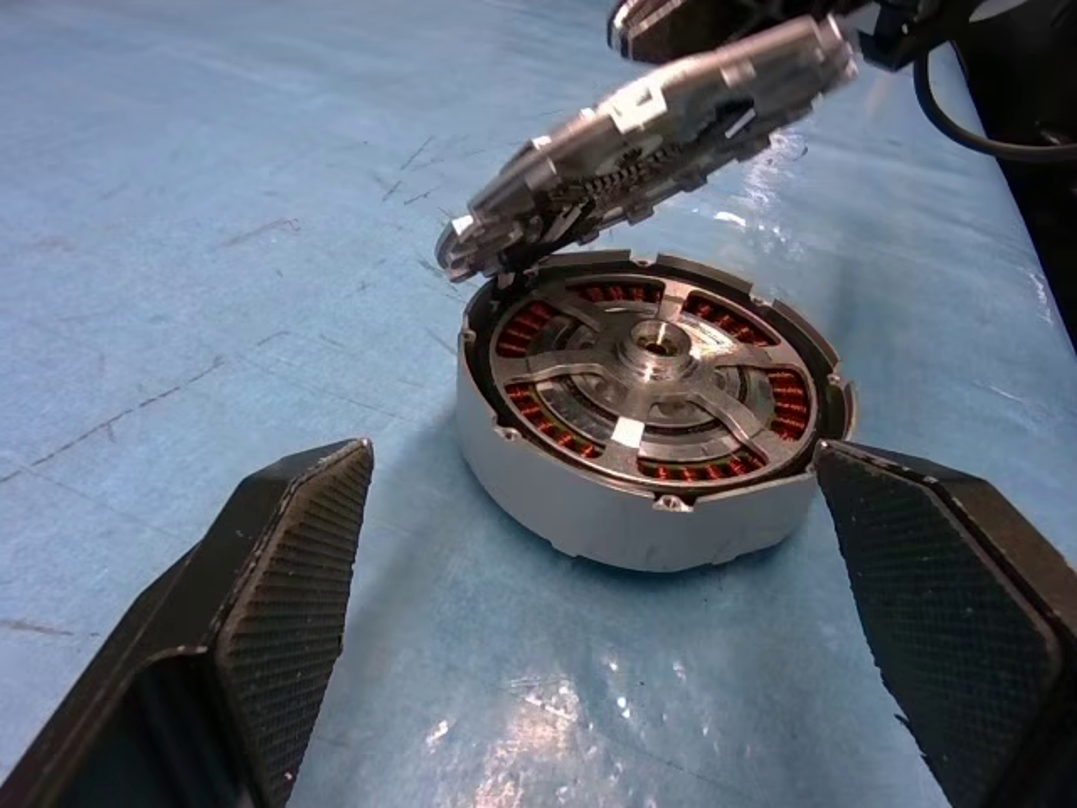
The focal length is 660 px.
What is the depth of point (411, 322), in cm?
20.0
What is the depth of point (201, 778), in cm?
6.1
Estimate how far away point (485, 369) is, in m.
0.14
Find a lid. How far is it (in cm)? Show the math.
Location: (704, 110)
Edges: (442, 263), (842, 32)
Size in the image = √((842 - 442)² + (263 - 32)²) = 462 px
True size ≈ 8.3 cm
Depth = focal length · true size / size in the image = 660 · 8.3 / 462 = 11.9 cm
